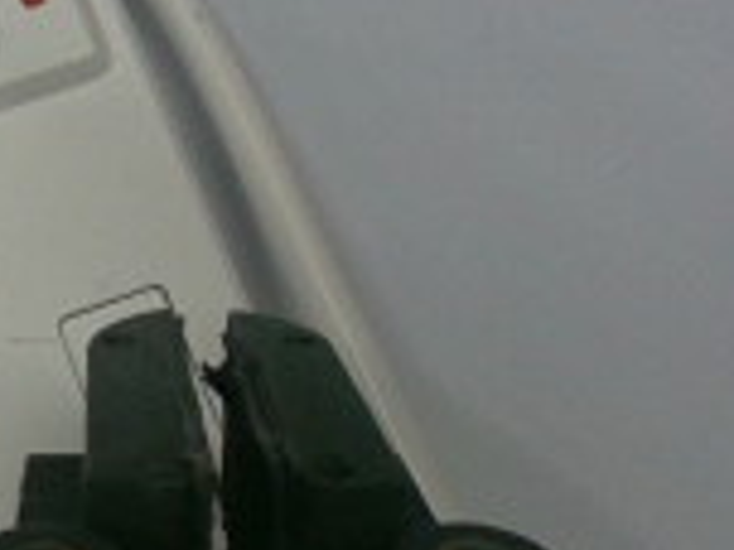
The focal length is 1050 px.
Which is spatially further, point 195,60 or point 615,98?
point 615,98

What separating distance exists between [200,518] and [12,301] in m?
0.058

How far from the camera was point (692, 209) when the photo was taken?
0.173m

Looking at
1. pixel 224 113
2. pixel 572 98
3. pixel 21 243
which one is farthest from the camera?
pixel 572 98

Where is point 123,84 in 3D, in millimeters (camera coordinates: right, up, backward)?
(-31, 25, -133)

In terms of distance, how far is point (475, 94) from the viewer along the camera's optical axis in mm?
172

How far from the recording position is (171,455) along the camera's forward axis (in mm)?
76

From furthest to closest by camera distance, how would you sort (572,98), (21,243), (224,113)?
(572,98) → (224,113) → (21,243)

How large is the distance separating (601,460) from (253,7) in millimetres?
85

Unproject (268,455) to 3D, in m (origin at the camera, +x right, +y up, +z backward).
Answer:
(-0.007, -0.014, -0.079)

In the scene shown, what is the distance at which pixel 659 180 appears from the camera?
17.4 cm

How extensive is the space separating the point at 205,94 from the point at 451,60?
1.62 inches

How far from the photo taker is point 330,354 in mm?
92

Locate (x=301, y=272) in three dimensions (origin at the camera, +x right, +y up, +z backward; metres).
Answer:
(-0.009, 0.000, -0.143)

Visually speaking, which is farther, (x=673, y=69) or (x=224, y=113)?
(x=673, y=69)

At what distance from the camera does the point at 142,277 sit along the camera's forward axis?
12.5 cm

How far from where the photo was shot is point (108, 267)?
4.92 inches

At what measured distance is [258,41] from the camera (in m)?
0.167

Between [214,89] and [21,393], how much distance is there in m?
0.056

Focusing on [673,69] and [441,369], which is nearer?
[441,369]

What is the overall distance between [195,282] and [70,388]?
2.0cm

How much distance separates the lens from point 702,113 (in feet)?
0.586

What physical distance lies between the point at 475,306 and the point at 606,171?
0.099 ft
